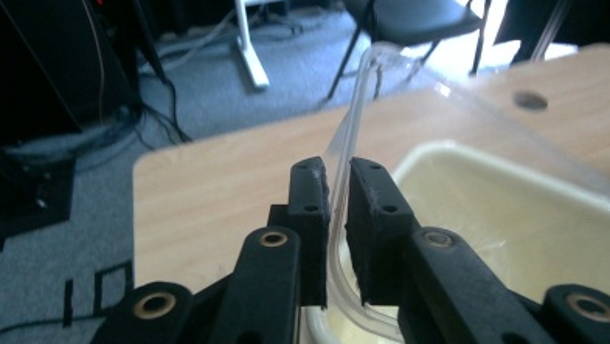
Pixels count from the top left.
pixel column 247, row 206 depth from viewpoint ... 37.5 cm
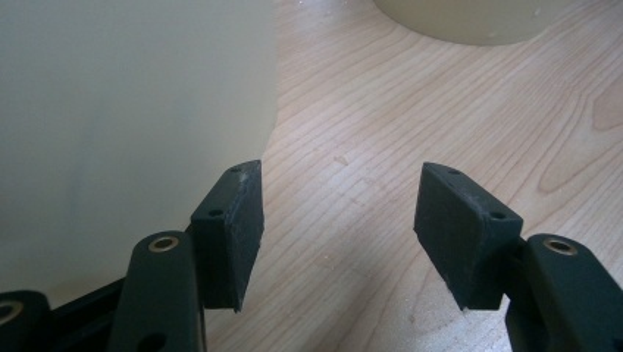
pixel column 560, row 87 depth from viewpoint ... 18.2 cm
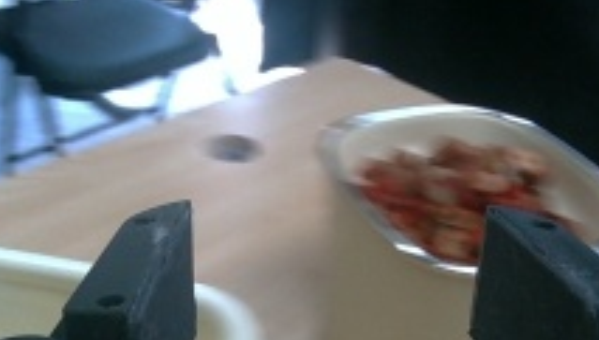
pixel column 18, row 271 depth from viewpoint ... 22.0 cm
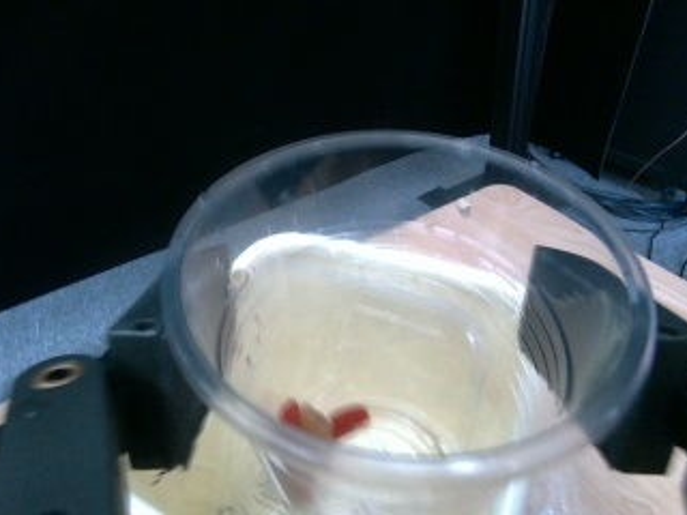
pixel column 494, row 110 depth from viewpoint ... 140.0 cm
